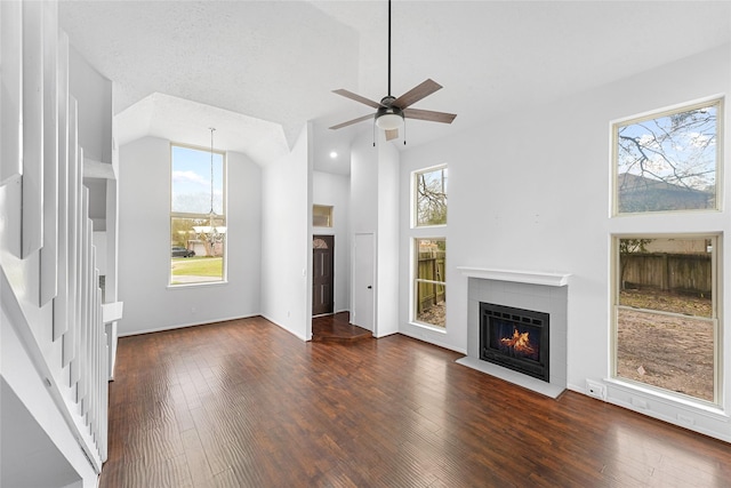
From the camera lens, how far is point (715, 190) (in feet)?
9.95

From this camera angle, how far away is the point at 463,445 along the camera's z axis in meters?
2.83

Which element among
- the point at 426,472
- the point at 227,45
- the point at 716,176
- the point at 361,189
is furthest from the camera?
the point at 361,189

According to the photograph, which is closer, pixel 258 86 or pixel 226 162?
pixel 258 86

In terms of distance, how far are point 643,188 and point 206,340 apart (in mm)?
6841

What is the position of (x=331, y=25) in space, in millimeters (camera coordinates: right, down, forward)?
(-379, -2454, 3525)

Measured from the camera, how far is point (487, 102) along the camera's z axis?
441 centimetres

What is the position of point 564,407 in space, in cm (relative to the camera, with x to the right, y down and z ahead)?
(221, 181, 348)

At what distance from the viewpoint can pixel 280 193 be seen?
21.6 feet

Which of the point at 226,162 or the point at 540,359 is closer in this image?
the point at 540,359

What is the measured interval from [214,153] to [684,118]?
770 cm

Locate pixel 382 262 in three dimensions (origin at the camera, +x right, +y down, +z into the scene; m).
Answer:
(0.31, 0.35, 5.95)

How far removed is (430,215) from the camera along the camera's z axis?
574 cm

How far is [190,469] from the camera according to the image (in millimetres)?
2541

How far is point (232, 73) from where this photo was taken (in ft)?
13.5

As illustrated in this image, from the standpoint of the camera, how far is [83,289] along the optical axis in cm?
150

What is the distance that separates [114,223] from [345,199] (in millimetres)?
4785

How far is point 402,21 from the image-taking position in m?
3.29

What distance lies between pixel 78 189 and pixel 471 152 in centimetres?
485

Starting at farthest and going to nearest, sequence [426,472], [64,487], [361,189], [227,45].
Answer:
[361,189] > [227,45] > [426,472] > [64,487]

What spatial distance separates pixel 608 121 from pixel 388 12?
2.77 m

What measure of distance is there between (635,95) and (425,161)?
9.63 ft

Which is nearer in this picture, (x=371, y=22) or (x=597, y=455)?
(x=597, y=455)
